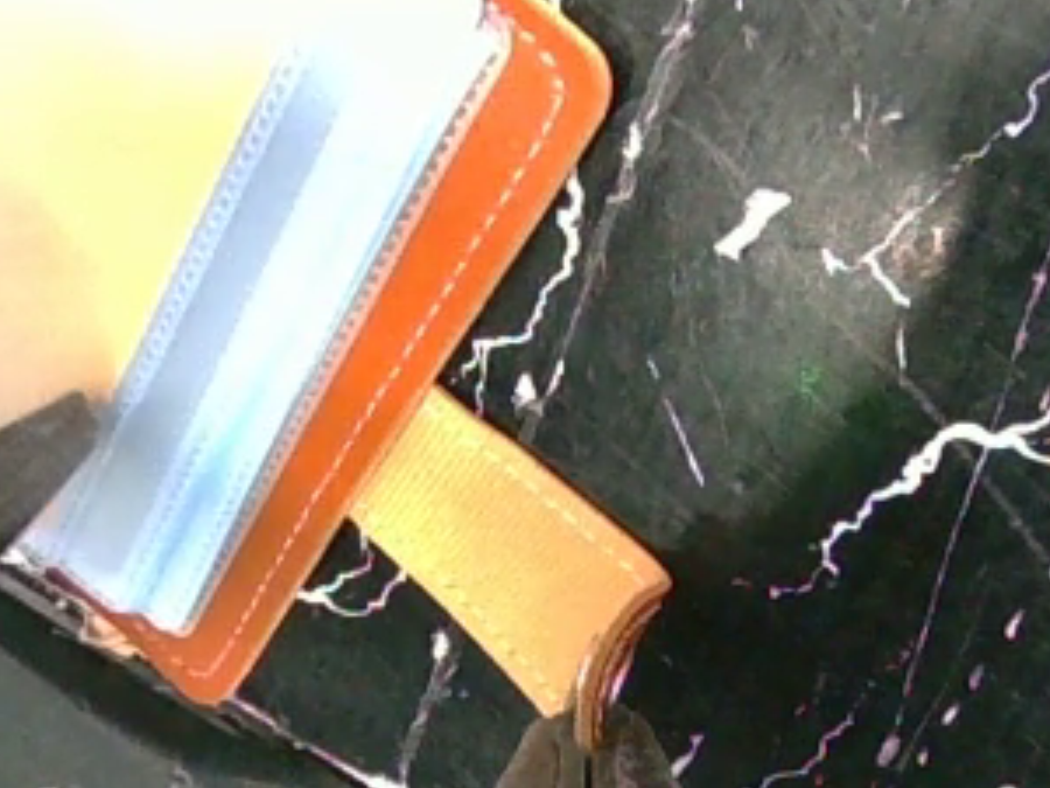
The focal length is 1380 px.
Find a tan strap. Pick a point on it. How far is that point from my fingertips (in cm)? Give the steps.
Where the fingertips would meet: pixel (593, 753), depth ≈ 14.9 cm
Tan strap: pixel (516, 555), depth ≈ 15.7 cm
Ahead = object depth − fingertip depth = 15.7 − 14.9 = 0.8 cm
Right of the fingertips ≈ -0.9 cm
Down from the fingertips ≈ -2.2 cm
Distance = √(ahead² + right² + down²) = √(0.8² + (-0.9)² + (-2.2)²) = 2.5 cm
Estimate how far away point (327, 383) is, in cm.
15.5
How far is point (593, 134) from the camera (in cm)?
13.6
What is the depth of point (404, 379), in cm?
15.4
